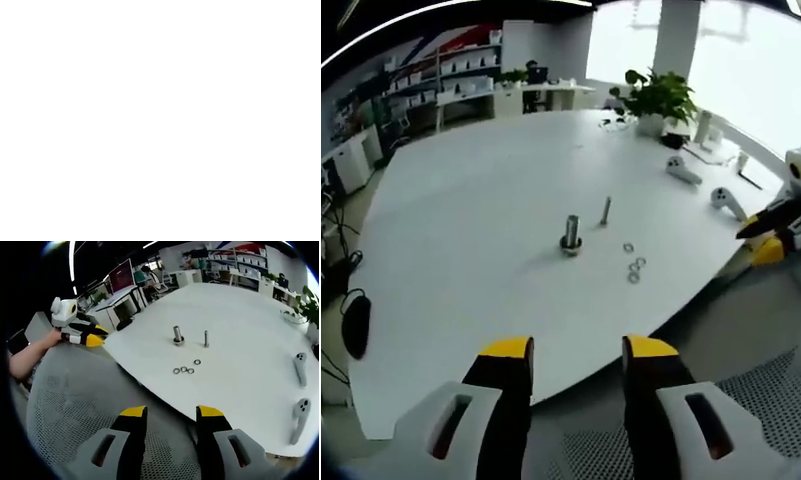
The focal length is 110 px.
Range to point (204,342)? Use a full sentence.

The distance from the camera to point (204,342) is 335 mm.

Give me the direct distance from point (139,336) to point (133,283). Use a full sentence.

Point (139,336) and point (133,283) are 470 mm apart.

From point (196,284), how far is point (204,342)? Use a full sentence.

The distance separating point (196,284) and point (204,342) is roughly 995 mm.

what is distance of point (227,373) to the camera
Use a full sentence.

Point (227,373) is at a depth of 246 mm.

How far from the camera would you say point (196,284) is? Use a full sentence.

The depth of point (196,284) is 909 mm.

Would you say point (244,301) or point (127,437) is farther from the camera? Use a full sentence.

In this photo, of point (244,301) and point (127,437), the more distant one is point (244,301).

